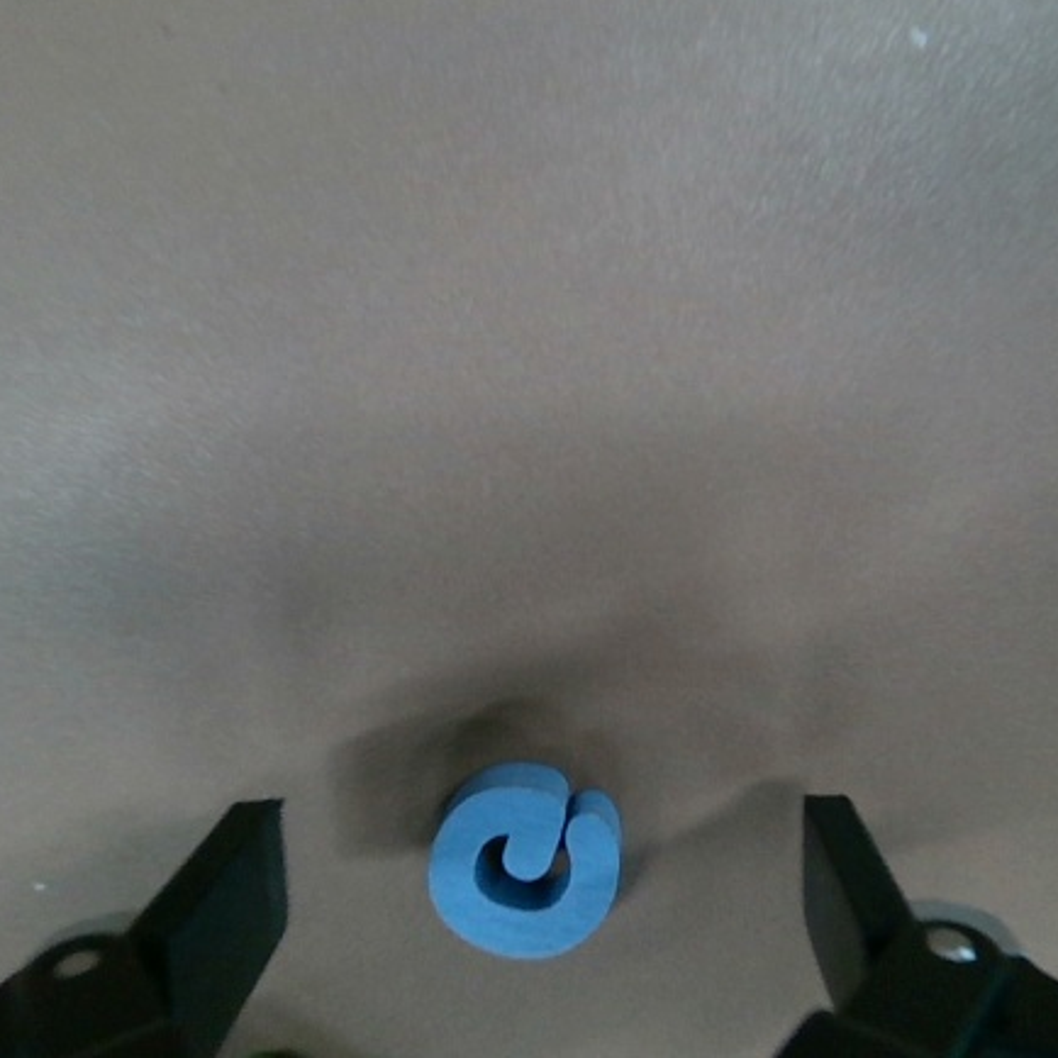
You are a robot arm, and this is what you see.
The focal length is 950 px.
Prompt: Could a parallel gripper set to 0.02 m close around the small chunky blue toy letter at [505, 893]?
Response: no

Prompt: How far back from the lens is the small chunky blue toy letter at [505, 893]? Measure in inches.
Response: 6.2

